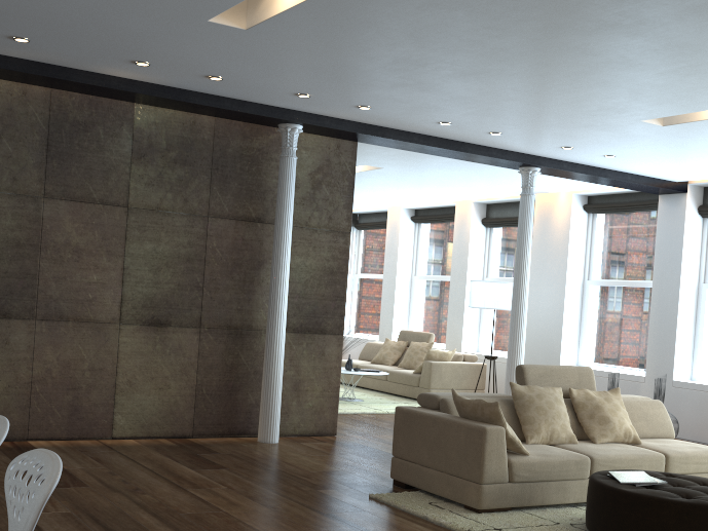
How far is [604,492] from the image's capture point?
5485 mm

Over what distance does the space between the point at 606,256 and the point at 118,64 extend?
7755mm

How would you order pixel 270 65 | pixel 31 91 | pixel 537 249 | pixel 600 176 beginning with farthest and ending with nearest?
pixel 537 249 > pixel 600 176 > pixel 31 91 > pixel 270 65

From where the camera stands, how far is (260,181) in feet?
27.7

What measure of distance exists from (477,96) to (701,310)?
5385 mm

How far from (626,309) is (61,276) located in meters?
7.57

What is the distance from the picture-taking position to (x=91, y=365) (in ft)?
24.8

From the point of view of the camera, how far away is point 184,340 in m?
8.03

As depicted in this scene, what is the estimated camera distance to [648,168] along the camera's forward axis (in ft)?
33.3

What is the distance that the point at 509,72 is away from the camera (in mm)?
6454

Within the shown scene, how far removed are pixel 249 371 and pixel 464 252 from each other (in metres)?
6.63

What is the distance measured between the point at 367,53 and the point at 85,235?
294 centimetres

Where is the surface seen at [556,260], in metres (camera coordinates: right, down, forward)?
(2.76, -0.06, 12.71)

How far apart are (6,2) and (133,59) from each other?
4.23 feet

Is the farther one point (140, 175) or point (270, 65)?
point (140, 175)

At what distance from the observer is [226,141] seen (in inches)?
325

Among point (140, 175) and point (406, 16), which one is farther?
point (140, 175)

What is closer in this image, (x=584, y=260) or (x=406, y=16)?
(x=406, y=16)

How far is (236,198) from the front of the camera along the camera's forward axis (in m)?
8.31

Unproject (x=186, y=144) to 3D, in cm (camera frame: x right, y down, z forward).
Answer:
(-148, -107, 804)

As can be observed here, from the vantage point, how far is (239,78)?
7085 mm

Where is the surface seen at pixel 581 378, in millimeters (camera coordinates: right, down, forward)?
(1818, 911, 7414)

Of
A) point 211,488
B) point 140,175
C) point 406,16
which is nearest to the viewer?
point 406,16
